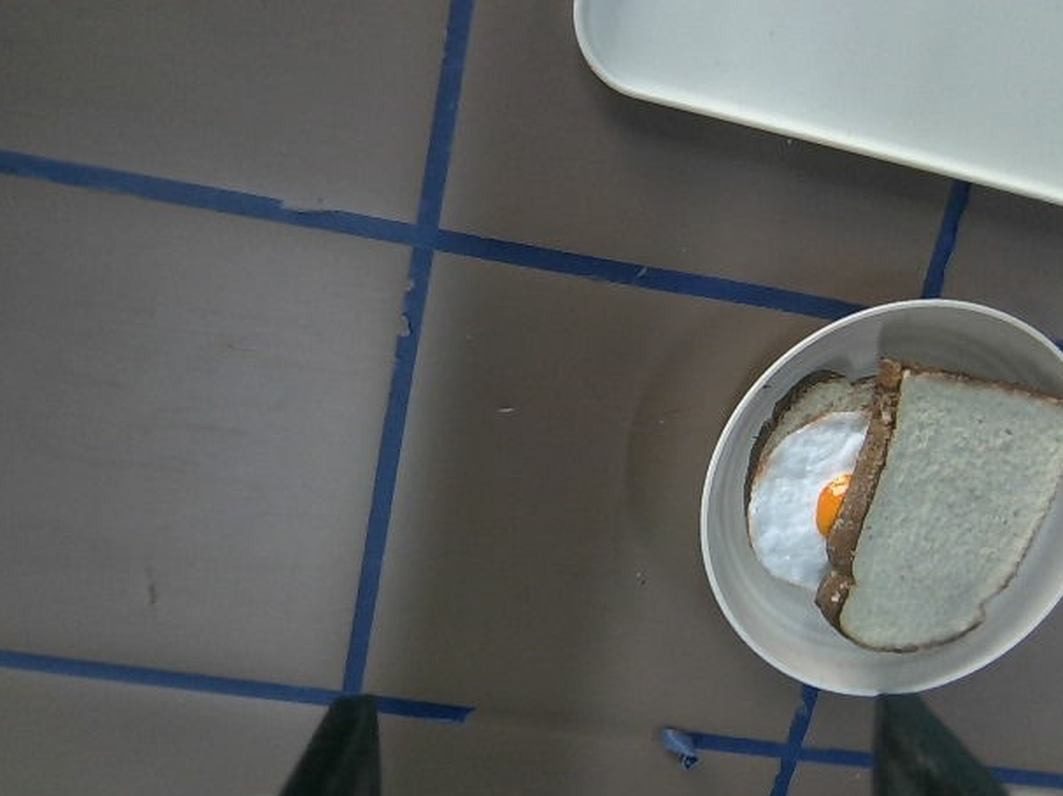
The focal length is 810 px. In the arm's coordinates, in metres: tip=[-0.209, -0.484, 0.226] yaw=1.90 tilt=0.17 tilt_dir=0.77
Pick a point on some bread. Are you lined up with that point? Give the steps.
Bread: at (962, 465)
Going straight down, the gripper lands at: (544, 415)
Gap right in the image ≈ 0.188 m
Gap up in the image ≈ -0.018 m
Image right, in the arm's axes = (cos(yaw), sin(yaw)) = (cos(1.90), sin(1.90)) = (-0.323, 0.946)
Image up, in the arm's axes = (-sin(yaw), cos(yaw)) = (-0.946, -0.323)
Move = gap right × image right + gap up × image up = 0.188 × (-0.323, 0.946) + (-0.018) × (-0.946, -0.323) = (-0.044, 0.184) m
New position = tip + move = (-0.209, -0.484) + (-0.044, 0.184) = (-0.253, -0.300) m
Distance to move = √((-0.044)² + 0.184²) = 0.189 m
Lined up (within 0.02 m)? 0.189 ≥ 0.02, so no
